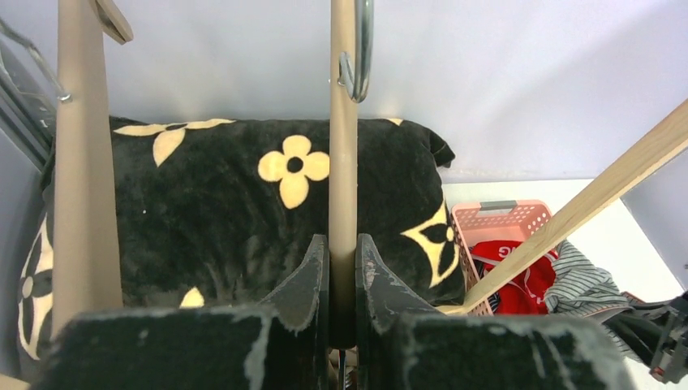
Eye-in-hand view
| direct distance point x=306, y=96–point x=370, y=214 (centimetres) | 23.2 |
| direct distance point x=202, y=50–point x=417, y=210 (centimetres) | 37.6 |
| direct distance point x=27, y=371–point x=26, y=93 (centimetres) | 34.7 |
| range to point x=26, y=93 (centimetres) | 45.4 |
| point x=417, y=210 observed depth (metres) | 0.500 |
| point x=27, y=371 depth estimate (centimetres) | 41.5 |
